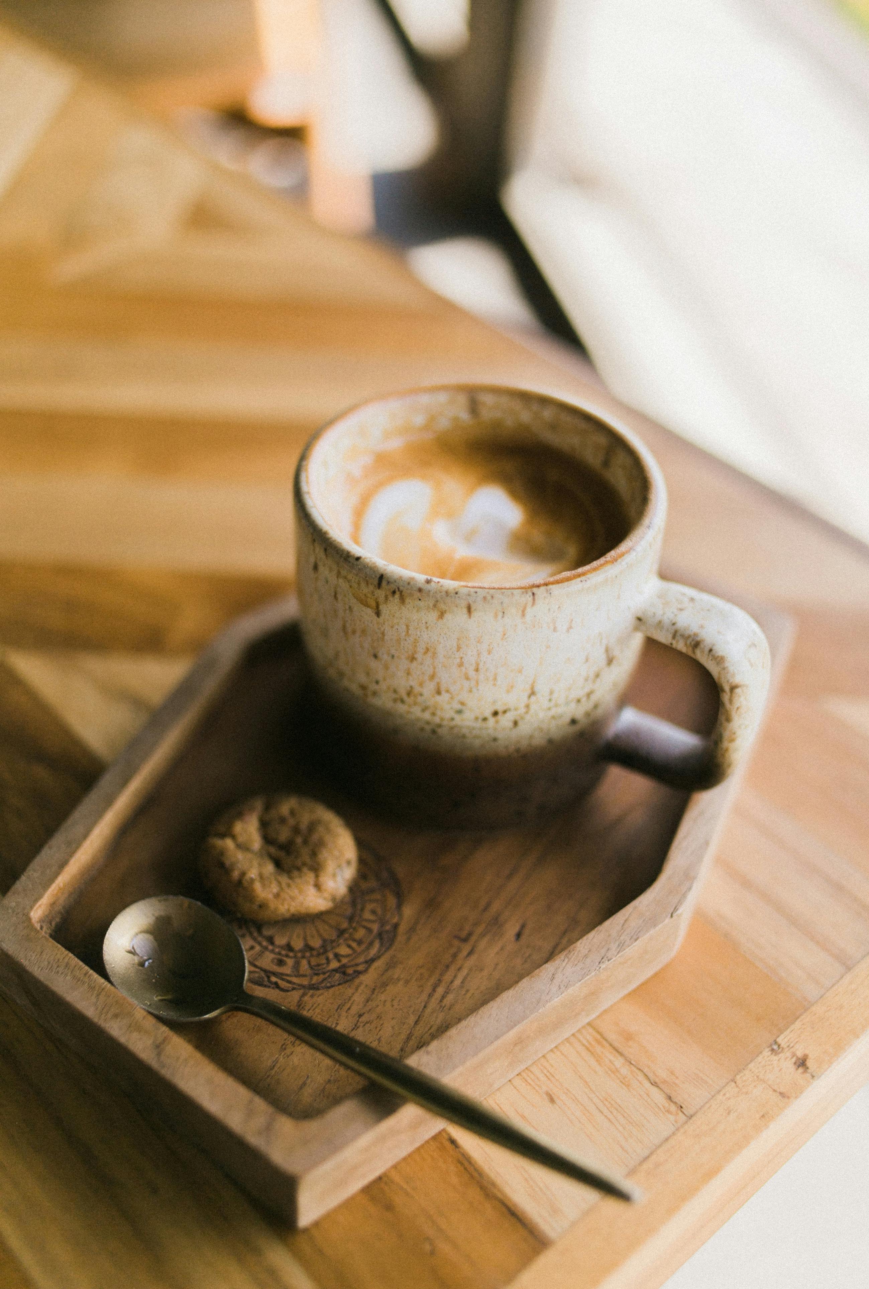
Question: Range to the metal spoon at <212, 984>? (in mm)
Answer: approximately 311 millimeters

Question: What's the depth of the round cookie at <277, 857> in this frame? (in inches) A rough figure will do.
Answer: approximately 13 inches

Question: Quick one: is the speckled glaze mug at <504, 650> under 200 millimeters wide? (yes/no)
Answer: yes

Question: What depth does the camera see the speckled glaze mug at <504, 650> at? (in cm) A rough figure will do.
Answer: approximately 31 centimeters

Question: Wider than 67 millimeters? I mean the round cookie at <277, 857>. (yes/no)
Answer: no

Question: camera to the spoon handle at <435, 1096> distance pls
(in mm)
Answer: approximately 277 millimeters

